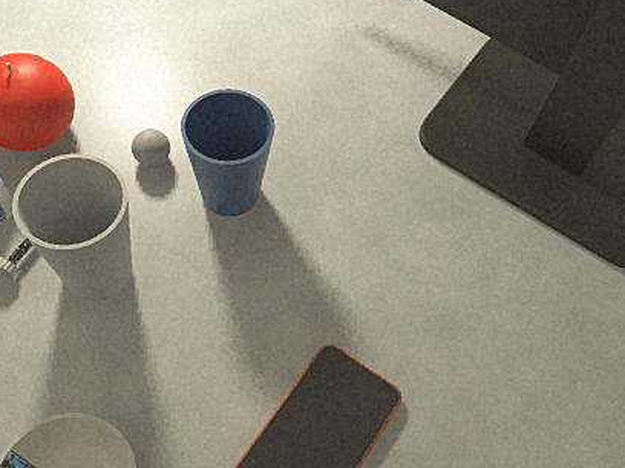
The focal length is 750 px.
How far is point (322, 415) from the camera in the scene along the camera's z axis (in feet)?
1.732

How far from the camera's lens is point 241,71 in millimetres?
677

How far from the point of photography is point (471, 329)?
1.886ft

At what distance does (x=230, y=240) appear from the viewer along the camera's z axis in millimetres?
595

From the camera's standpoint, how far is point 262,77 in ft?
2.216

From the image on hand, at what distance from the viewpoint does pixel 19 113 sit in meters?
0.565

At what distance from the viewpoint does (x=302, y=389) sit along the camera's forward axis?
0.535 m

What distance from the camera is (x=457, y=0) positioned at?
1.997 ft

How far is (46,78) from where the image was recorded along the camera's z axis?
0.575 meters
